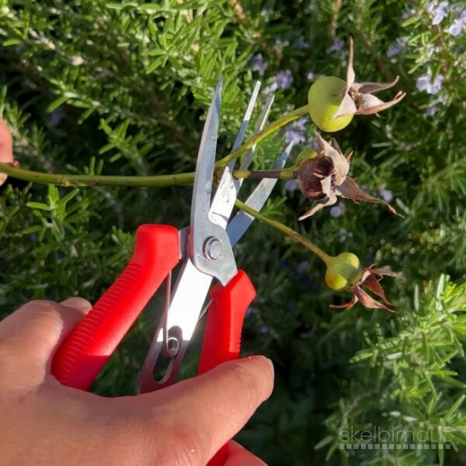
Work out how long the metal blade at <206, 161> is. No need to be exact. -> about 64 mm
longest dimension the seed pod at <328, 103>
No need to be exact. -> about 20 mm
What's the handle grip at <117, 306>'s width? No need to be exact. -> about 17 mm
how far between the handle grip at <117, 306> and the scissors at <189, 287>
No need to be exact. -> about 45 mm
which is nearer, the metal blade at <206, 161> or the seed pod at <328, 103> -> the seed pod
